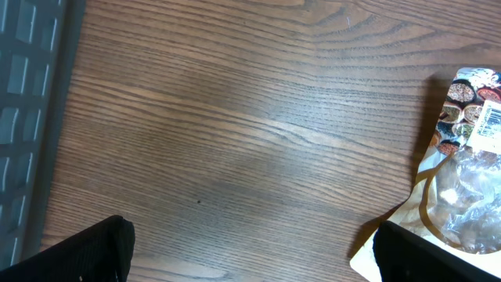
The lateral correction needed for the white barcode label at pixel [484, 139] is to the right.
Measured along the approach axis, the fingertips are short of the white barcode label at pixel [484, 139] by 0.114 m.
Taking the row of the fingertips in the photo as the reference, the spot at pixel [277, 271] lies below it.
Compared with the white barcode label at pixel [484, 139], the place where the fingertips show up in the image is lower.
